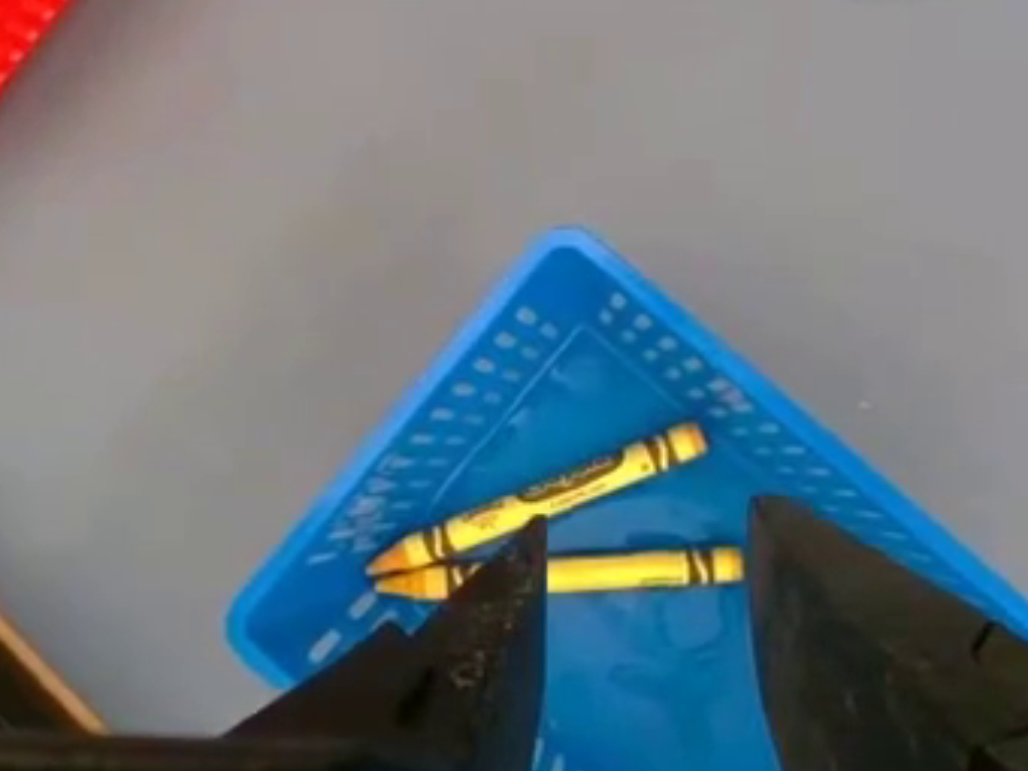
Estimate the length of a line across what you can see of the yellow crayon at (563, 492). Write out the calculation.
True span ≈ 9.1 cm
Opposite edges: (371, 571), (704, 435)
Apparent span = √((704 - 371)² + (571 - 435)²) = 360 px
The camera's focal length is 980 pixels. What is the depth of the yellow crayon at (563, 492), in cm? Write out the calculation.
Distance from the camera = focal length · true span / apparent span = 980 · 9.1 / 360 = 24.8 cm
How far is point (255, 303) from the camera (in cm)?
25.9
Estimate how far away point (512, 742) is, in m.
0.075
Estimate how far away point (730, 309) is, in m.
0.251
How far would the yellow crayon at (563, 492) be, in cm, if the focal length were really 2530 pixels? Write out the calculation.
Distance from the camera = focal length · true span / apparent span = 2530 · 9.1 / 360 = 64.0 cm
